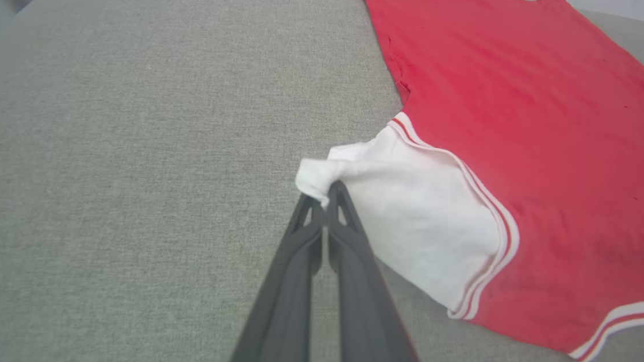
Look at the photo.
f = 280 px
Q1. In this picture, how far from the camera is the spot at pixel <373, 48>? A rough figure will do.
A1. about 27 centimeters

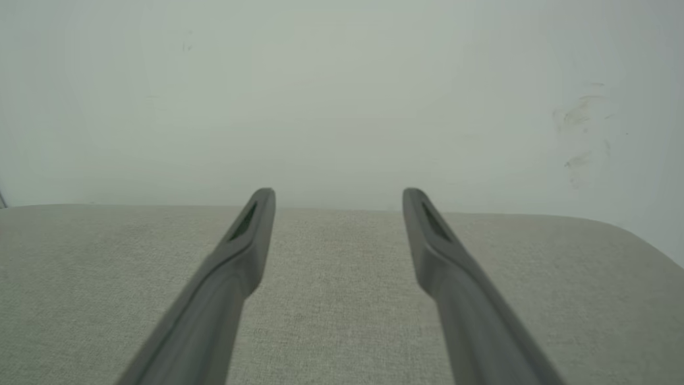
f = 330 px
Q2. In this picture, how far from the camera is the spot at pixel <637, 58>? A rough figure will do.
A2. about 52 centimeters

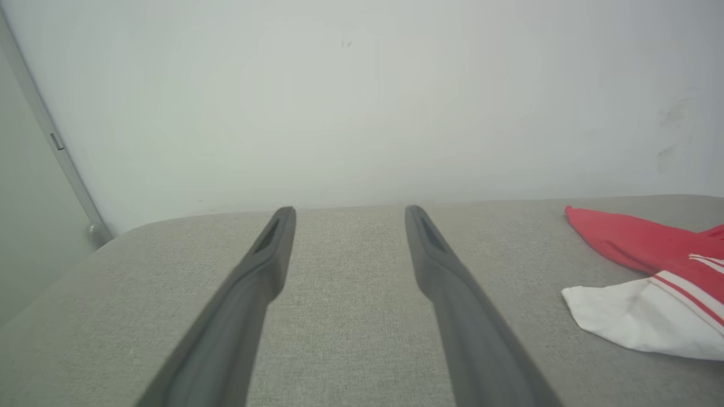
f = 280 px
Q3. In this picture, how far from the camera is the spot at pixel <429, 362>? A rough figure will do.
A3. about 22 centimeters

